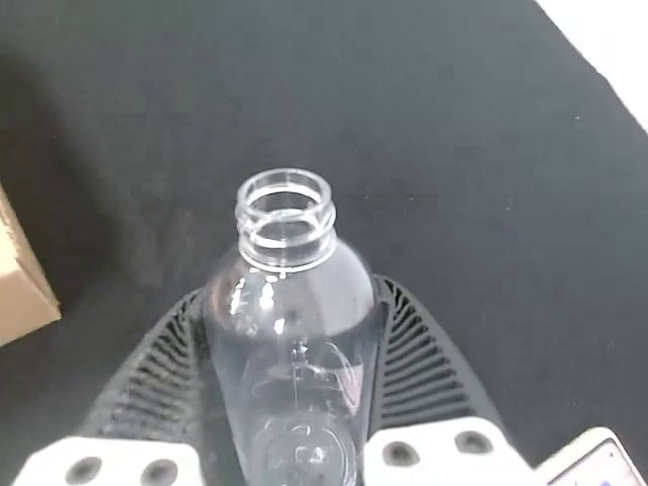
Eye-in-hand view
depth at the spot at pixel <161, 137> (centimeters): 22.1
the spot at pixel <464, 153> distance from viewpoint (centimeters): 27.5
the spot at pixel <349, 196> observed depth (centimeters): 23.6
